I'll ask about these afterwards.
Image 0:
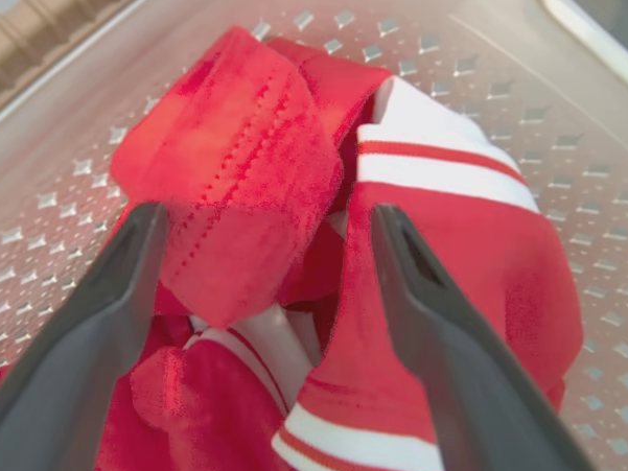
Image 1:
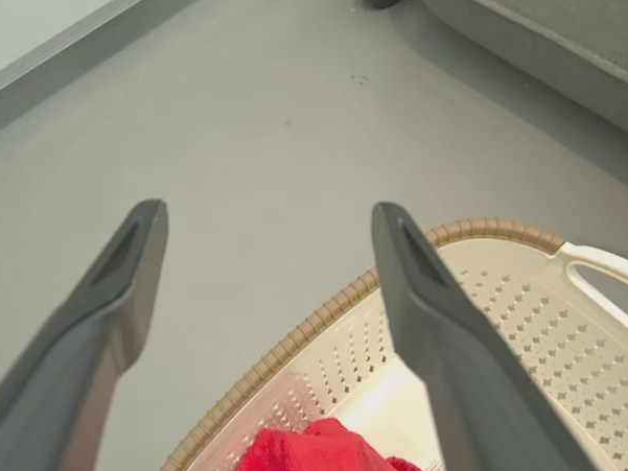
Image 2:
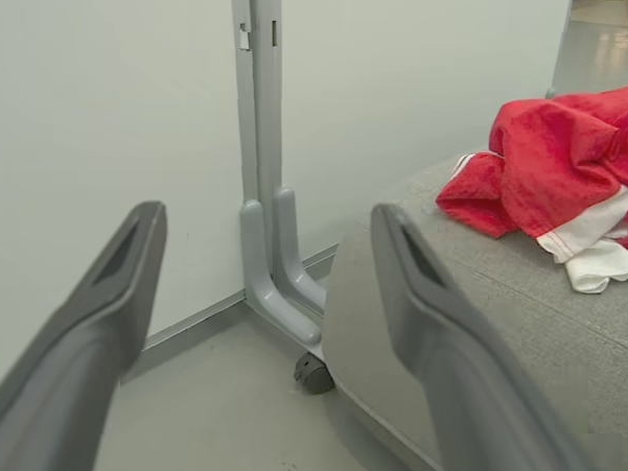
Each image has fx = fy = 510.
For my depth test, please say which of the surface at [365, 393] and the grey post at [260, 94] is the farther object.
the grey post at [260, 94]

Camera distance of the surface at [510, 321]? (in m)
approx. 0.438 m

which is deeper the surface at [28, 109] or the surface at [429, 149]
the surface at [429, 149]

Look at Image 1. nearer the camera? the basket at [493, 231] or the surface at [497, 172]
the basket at [493, 231]

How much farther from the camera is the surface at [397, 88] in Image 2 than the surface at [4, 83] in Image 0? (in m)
0.805 m

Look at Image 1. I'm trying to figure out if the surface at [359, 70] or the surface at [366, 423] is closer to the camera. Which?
the surface at [366, 423]

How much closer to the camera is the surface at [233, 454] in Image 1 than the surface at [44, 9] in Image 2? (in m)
0.173 m

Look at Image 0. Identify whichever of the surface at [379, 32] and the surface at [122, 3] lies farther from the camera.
the surface at [379, 32]

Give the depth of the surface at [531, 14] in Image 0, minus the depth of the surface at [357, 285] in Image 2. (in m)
-0.426 m

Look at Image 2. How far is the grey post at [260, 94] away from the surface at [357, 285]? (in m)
approx. 0.312 m

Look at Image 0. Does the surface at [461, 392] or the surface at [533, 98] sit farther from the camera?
the surface at [533, 98]

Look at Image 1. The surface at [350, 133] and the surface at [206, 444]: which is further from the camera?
the surface at [350, 133]

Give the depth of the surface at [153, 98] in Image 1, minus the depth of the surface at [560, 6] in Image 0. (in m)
0.427 m

